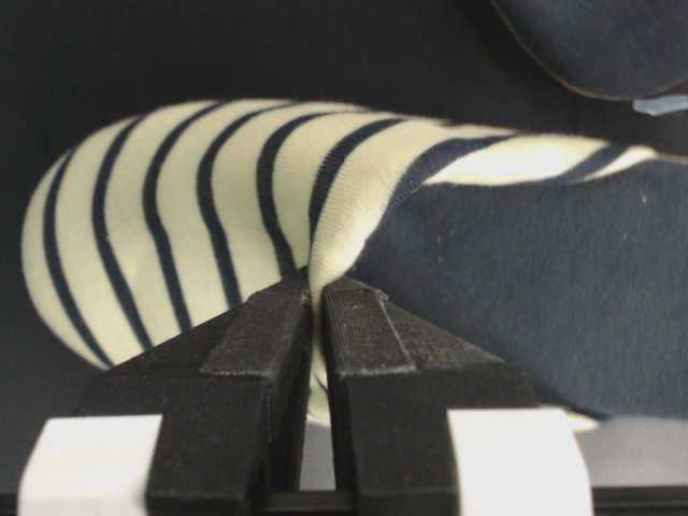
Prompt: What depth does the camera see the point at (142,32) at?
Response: about 0.234 metres

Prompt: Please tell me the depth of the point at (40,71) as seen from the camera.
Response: about 0.237 metres

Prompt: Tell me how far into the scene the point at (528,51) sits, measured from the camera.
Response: about 0.219 metres

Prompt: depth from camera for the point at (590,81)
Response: about 0.216 metres

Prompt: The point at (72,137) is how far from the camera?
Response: about 0.241 metres

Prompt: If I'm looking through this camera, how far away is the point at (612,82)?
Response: about 0.214 metres

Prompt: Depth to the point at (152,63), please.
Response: about 0.236 metres

